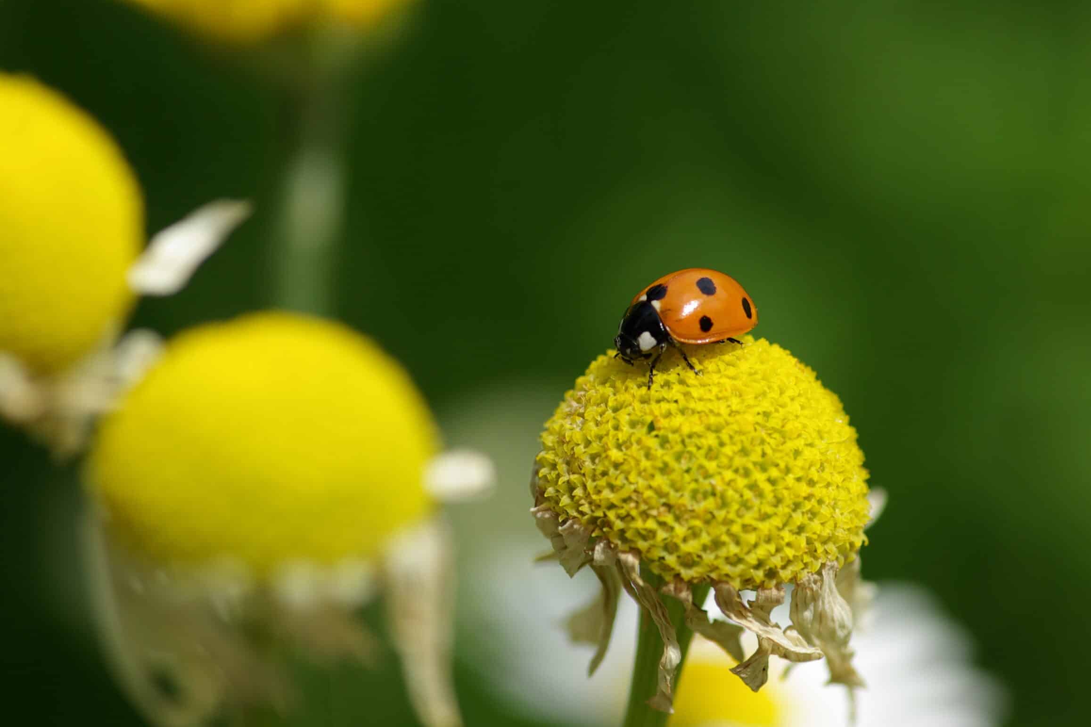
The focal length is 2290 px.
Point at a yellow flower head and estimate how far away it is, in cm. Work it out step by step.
Pixel: (710, 501)
Edges: (566, 400), (849, 612)
Apparent size = √((849 − 566)² + (612 − 400)²) = 354 px
Physical size ≈ 1.6 cm
Depth = focal length × physical size ÷ apparent size = 2290 × 1.6 ÷ 354 = 10.4 cm
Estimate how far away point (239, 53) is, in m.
0.18
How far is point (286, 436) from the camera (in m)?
0.13
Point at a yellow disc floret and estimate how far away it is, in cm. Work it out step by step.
Pixel: (266, 446)
Edges: (90, 468), (435, 430)
Apparent size = √((435 − 90)² + (468 − 430)²) = 347 px
Physical size ≈ 2.0 cm
Depth = focal length × physical size ÷ apparent size = 2290 × 2.0 ÷ 347 = 13.2 cm
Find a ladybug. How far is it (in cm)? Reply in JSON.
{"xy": [684, 316], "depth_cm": 11.6}
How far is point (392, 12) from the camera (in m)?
0.18
